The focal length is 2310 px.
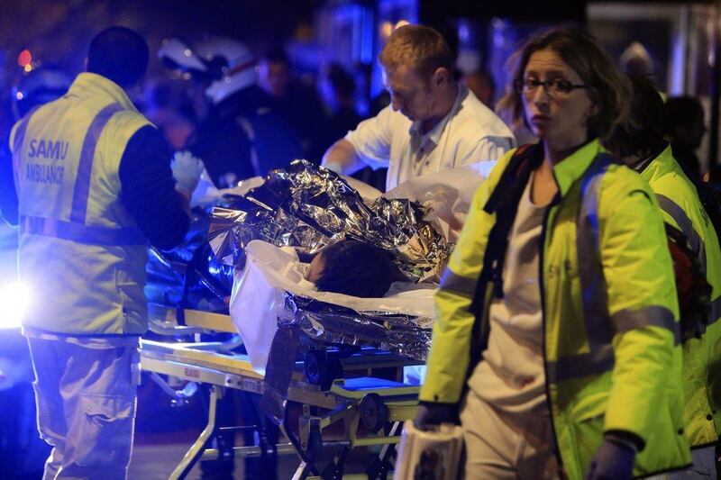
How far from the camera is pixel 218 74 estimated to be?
642 inches

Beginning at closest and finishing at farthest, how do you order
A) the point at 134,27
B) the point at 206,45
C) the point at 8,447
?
the point at 8,447
the point at 206,45
the point at 134,27

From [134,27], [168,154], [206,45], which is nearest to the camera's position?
[168,154]

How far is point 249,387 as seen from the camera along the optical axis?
9.37 m

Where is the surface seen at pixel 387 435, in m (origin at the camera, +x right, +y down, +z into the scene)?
(0.12, 0.82, 9.73)

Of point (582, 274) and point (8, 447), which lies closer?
point (582, 274)

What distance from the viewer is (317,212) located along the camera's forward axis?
946cm

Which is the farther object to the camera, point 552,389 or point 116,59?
point 116,59

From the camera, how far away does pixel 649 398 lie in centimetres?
525

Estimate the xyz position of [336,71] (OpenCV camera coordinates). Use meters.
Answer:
(-0.20, -1.39, 19.05)

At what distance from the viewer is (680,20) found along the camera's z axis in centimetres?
2700

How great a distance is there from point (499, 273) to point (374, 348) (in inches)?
115

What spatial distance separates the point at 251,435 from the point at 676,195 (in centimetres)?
573

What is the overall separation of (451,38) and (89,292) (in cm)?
552

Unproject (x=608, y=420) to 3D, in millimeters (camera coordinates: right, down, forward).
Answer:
(563, 409, 5246)

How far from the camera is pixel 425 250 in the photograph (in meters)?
9.23

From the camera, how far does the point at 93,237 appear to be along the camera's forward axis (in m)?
9.04

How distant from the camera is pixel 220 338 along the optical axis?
454 inches

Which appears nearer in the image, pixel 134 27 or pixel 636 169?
pixel 636 169

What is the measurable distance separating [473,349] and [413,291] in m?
2.70

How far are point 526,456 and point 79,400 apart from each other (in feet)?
11.8

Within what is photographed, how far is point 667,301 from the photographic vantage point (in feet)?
17.8

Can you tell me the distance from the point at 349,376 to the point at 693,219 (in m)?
3.72
